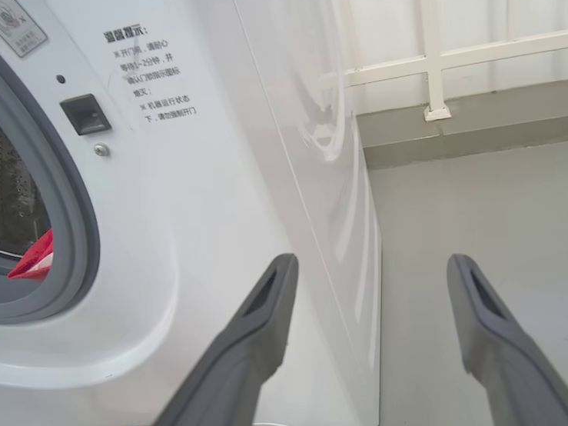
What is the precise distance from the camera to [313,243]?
29.0 centimetres

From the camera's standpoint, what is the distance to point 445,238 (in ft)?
2.28

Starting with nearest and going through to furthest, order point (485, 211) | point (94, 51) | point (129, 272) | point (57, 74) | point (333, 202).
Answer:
point (94, 51)
point (57, 74)
point (129, 272)
point (333, 202)
point (485, 211)

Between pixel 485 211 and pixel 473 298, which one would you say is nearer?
pixel 473 298

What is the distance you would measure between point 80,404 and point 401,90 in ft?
3.08

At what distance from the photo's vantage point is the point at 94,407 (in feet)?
1.40

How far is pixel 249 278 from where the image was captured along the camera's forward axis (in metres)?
0.27

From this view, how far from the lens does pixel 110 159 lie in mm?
255

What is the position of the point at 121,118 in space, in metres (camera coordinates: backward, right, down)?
(-0.234, -0.093, -0.055)

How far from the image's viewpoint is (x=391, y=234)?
29.67 inches

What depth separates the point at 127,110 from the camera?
0.21 m

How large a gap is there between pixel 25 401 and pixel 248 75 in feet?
1.45

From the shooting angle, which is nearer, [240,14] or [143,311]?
[240,14]

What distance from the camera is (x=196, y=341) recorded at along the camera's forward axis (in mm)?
321

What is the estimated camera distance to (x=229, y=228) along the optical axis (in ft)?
0.80

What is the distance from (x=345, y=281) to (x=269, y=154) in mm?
187

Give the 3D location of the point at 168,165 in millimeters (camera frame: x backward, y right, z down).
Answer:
(-224, -64, -27)

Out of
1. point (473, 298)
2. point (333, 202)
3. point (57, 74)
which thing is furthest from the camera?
point (333, 202)

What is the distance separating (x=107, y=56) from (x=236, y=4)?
0.07m

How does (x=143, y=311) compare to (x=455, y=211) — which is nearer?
(x=143, y=311)

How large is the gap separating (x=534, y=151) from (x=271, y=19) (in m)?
0.84

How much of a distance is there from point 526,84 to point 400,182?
0.52 meters

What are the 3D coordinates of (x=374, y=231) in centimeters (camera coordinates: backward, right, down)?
(-63.9, 15.6, 3.2)
